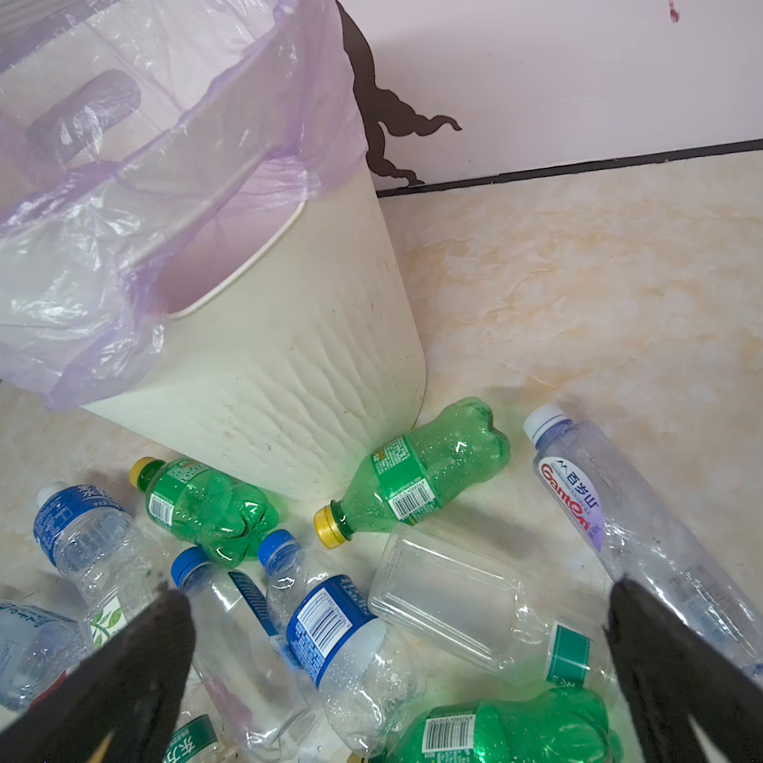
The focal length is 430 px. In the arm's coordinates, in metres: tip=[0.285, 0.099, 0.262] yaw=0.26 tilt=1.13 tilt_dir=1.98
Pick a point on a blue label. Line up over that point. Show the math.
Blue label: pixel (334, 610)
Spot straight below the gripper: (500, 664)
Offset right in the picture ≈ -0.104 m
Offset up in the picture ≈ 0.030 m
Picture right, in the arm's axes = (cos(yaw), sin(yaw)) = (cos(0.26), sin(0.26)) = (0.966, 0.257)
Picture up, in the arm's axes = (-sin(yaw), cos(yaw)) = (-0.257, 0.966)
Move = offset right × picture right + offset up × picture up = -0.104 × (0.966, 0.257) + 0.030 × (-0.257, 0.966) = (-0.108, 0.002) m
Target = tip + move = (0.285, 0.099) + (-0.108, 0.002) = (0.177, 0.101) m
Length of the move = √((-0.108)² + 0.002²) = 0.108 m
Already lined up (within 0.02 m)? 0.108 ≥ 0.02, so no
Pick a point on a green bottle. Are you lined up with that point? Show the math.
Green bottle: pixel (215, 512)
Spot straight below the gripper: (500, 664)
Offset right in the picture ≈ -0.214 m
Offset up in the picture ≈ 0.100 m
Picture right, in the arm's axes = (cos(yaw), sin(yaw)) = (cos(0.26), sin(0.26)) = (0.966, 0.257)
Picture up, in the arm's axes = (-sin(yaw), cos(yaw)) = (-0.257, 0.966)
Move = offset right × picture right + offset up × picture up = -0.214 × (0.966, 0.257) + 0.100 × (-0.257, 0.966) = (-0.232, 0.042) m
Target = tip + move = (0.285, 0.099) + (-0.232, 0.042) = (0.053, 0.141) m
Length of the move = √((-0.232)² + 0.042²) = 0.236 m
Lined up (within 0.02 m)? 0.236 ≥ 0.02, so no
